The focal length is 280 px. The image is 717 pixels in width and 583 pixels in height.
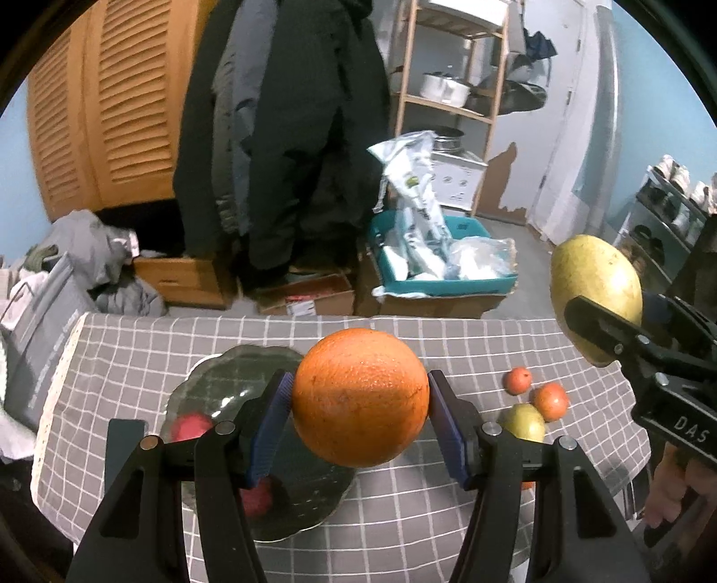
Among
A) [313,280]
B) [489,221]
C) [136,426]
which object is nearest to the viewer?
[136,426]

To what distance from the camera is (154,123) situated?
410mm

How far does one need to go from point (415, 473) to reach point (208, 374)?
0.304 meters

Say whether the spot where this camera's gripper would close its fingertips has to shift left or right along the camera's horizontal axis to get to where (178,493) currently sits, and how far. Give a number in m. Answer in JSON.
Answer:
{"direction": "left", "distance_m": 0.054}

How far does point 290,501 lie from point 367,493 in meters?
0.087

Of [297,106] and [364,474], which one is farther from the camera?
[297,106]

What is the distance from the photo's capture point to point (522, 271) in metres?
1.311

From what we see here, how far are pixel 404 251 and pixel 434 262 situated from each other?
75 millimetres

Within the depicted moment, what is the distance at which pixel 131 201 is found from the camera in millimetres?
541

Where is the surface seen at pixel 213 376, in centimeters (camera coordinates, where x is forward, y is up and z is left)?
(34.3, -10.5, 20.4)

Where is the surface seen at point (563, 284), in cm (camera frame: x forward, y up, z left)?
(11.8, 1.0, -11.2)

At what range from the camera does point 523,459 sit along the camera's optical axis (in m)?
0.062

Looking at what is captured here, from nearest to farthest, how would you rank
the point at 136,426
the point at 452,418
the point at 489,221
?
the point at 452,418 < the point at 136,426 < the point at 489,221

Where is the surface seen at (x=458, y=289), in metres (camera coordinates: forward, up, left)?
(0.590, 0.029, -0.228)

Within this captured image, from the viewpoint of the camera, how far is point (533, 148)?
4.299ft

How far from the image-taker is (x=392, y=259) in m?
0.641

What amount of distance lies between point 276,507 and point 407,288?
46.1 cm

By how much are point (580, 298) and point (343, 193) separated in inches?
22.33

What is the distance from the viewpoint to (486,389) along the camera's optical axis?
38.3 centimetres

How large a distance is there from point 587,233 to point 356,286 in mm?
1427

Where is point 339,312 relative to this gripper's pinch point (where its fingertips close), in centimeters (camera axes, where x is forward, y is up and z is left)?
(65.7, 0.5, 4.8)

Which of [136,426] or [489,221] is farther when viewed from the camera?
[489,221]

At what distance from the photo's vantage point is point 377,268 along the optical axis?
62.2 cm

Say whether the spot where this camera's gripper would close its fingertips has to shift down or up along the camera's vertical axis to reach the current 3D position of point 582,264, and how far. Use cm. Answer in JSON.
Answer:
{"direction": "up", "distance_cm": 5.5}

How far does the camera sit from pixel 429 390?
0.105m

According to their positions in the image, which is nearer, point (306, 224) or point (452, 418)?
point (452, 418)

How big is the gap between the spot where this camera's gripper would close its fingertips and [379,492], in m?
0.218
